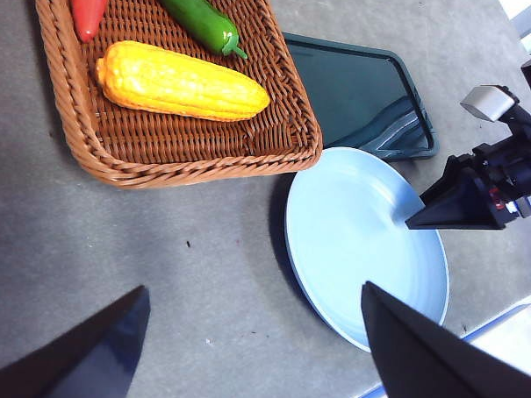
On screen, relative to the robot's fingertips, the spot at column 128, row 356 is lower.
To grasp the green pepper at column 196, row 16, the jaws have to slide left.
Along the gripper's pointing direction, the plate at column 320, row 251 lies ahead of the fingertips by 22 centimeters.
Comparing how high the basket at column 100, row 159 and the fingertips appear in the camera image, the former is higher.
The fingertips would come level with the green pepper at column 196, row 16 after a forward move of 28 centimeters.
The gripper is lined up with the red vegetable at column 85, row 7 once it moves 13 centimeters to the left and 10 centimeters up.
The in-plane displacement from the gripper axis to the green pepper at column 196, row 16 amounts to 5 centimeters to the left and 10 centimeters up.
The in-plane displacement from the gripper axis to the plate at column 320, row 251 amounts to 6 centimeters to the right and 10 centimeters down.
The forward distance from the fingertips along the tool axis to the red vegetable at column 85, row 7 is 23 centimeters.
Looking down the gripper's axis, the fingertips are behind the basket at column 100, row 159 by 12 centimeters.
